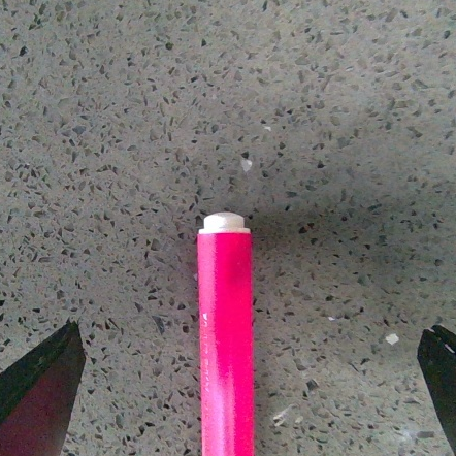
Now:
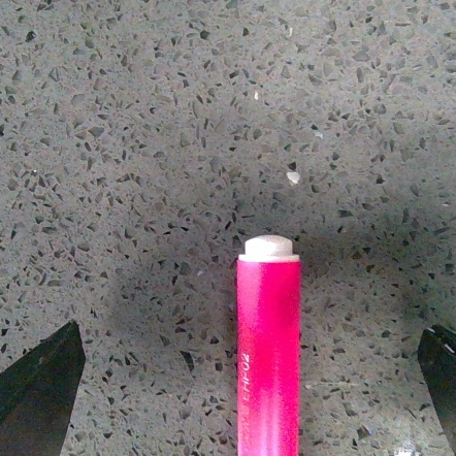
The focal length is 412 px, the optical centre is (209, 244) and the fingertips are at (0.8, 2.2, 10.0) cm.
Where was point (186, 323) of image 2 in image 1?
[157, 291]
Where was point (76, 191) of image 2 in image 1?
[63, 180]
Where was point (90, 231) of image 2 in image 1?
[74, 214]
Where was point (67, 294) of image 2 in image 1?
[55, 269]
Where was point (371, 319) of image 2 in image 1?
[317, 285]
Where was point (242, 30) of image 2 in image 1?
[201, 41]
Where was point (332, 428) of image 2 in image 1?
[285, 382]
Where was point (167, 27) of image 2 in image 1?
[138, 40]
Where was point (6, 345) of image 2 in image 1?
[4, 314]
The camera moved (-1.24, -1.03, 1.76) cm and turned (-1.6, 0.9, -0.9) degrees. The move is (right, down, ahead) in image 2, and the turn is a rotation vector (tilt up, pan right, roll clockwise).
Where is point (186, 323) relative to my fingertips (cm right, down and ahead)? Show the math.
In image 1: (157, 291)
Lens distortion: small
Without the rotation = (157, 291) rotated by (1.6, -0.9, 0.9) degrees = (150, 279)
Shift in y = 279 - 323 = -44 px
Pixels from centre = 279 - 244 = 35 px
Depth = (focal length * move down - pixels from centre * move ahead) / shift = (412 * (-1.03) - 35 * 1.76) / (-44) = (-424.36 - 61.6) / (-44) = -485.96 / (-44) = 11.0 cm
Right of the camera = (x - centre x) * depth / focal length = (186 - 209) * 11.0 / 412 = -0.6 cm
Down from the camera = (y - centre y) * depth / focal length = (323 - 244) * 11.0 / 412 = 2.1 cm
Offset = (right, down, depth) - fingertips = (-0.6, 2.1, 11.0) - (0.8, 2.2, 10.0) = (-1.4, -0.1, 1.0) cm
Between the fingers? maybe
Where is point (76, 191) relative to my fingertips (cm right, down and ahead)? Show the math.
In image 1: (63, 180)
Lens distortion: small
Without the rotation = (63, 180) rotated by (1.6, -0.9, 0.9) degrees = (56, 165)
Shift in y = 165 - 191 = -26 px
Pixels from centre = 165 - 244 = -79 px
Depth = (focal length * move down - pixels from centre * move ahead) / shift = (412 * (-1.03) - (-79) * 1.76) / (-26) = (-424.36 - (-139.04)) / (-26) = -285.32 / (-26) = 11.0 cm
Right of the camera = (x - centre x) * depth / focal length = (76 - 209) * 11.0 / 412 = -3.6 cm
Down from the camera = (y - centre y) * depth / focal length = (191 - 244) * 11.0 / 412 = -1.4 cm
Offset = (right, down, depth) - fingertips = (-3.6, -1.4, 11.0) - (0.8, 2.2, 10.0) = (-4.4, -3.6, 1.0) cm
Between the fingers? no
